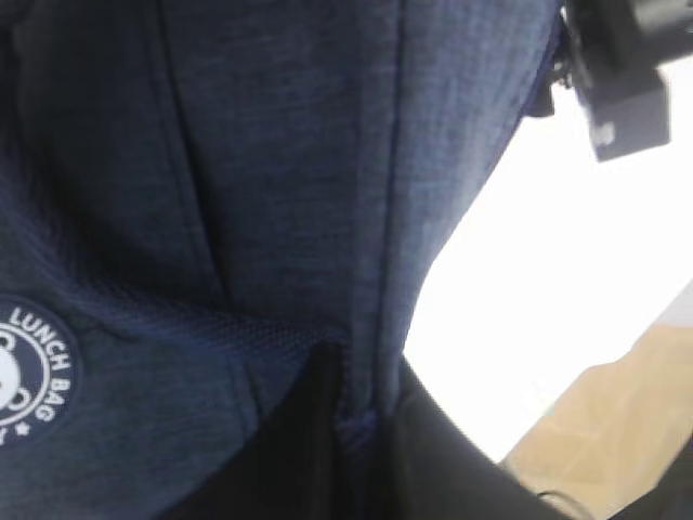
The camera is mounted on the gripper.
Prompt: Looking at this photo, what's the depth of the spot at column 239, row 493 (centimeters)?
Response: 7 centimetres

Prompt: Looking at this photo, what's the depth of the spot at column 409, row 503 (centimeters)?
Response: 6 centimetres

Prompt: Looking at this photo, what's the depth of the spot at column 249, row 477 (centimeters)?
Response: 7 centimetres

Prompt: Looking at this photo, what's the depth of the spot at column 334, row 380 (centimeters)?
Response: 10 centimetres

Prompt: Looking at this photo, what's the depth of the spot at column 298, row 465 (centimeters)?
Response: 7 centimetres

